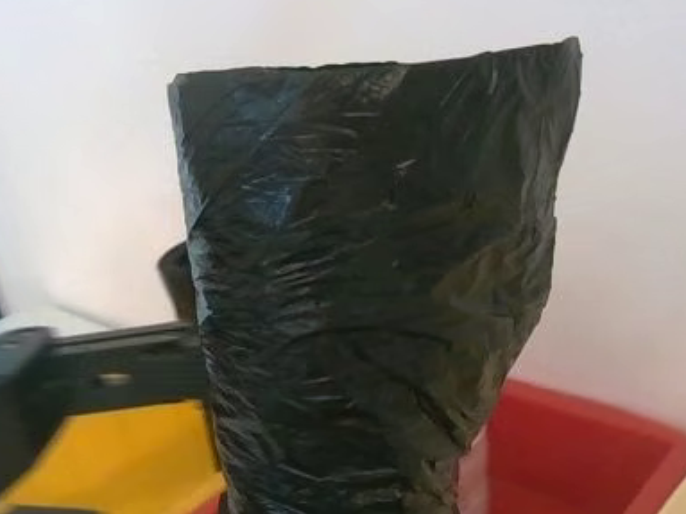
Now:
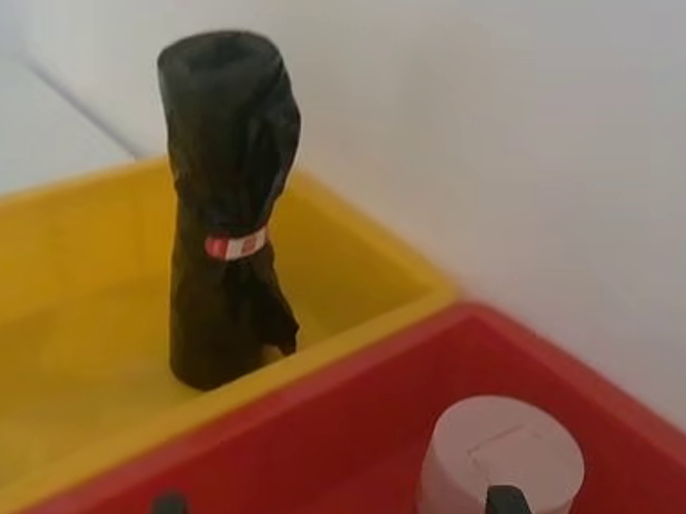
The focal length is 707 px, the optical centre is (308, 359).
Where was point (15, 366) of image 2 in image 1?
[110, 498]
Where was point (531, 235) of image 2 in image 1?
hidden
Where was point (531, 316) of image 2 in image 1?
hidden
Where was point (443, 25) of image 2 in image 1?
hidden
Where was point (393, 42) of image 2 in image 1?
hidden
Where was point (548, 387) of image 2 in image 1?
hidden
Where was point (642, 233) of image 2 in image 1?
hidden
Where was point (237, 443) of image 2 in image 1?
hidden
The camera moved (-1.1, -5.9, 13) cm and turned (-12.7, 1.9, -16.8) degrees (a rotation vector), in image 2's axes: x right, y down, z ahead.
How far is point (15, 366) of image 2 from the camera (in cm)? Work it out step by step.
In image 1: (110, 498)
Lens distortion: small
Corrected for the turn = (110, 498) rotated by (12.7, -1.9, 16.8) degrees = (78, 276)
Shift in y = 276 - 366 = -90 px
Pixels from centre = 276 - 359 = -83 px
Depth = (focal length × move down - pixels from centre × move ahead) / shift = (707 × (-5.9) - (-83) × 13) / (-90) = (-4171.3 - (-1079)) / (-90) = -3092.3 / (-90) = 34.4 cm
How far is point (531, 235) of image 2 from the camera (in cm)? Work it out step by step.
In image 1: hidden, so can't triangulate
Estimated depth ≈ 28.7 cm
